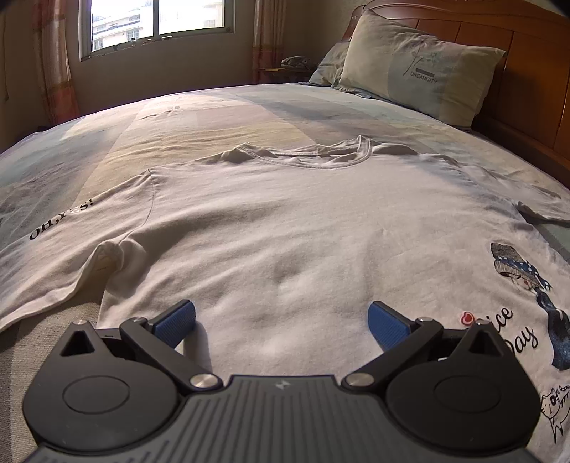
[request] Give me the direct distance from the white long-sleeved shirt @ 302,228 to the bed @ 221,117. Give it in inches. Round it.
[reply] Just about 17 in.
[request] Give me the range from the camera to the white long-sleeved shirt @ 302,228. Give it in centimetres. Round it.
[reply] It's roughly 22 cm from the lens.
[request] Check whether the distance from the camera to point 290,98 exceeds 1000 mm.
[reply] no
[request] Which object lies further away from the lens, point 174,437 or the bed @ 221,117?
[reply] My answer is the bed @ 221,117.
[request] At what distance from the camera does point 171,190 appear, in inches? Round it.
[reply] I'd say 10 in.
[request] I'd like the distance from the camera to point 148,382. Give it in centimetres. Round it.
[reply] The depth is 6 cm.
